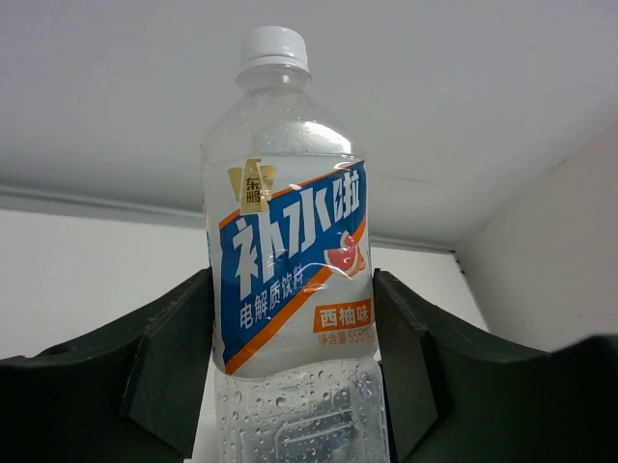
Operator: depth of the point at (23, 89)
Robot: 43.7 cm
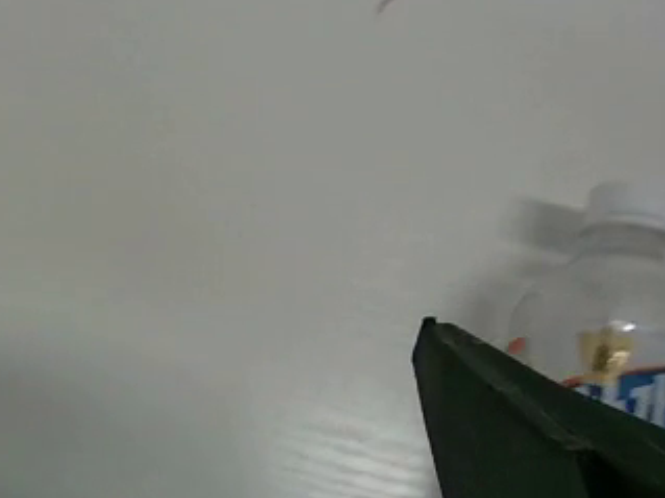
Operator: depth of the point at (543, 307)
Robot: 29.1 cm
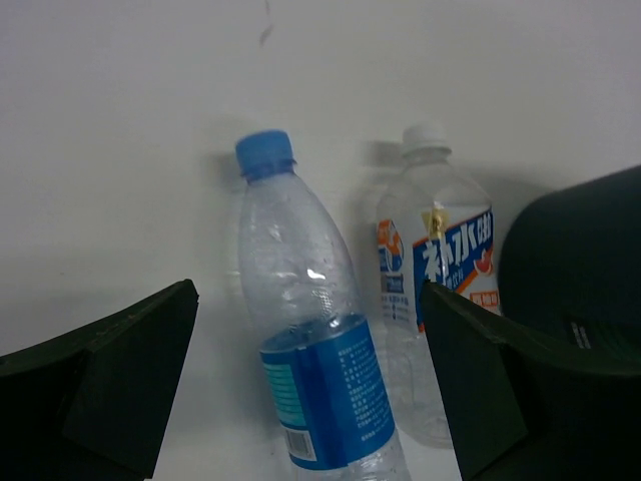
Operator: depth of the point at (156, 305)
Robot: 11.6 cm
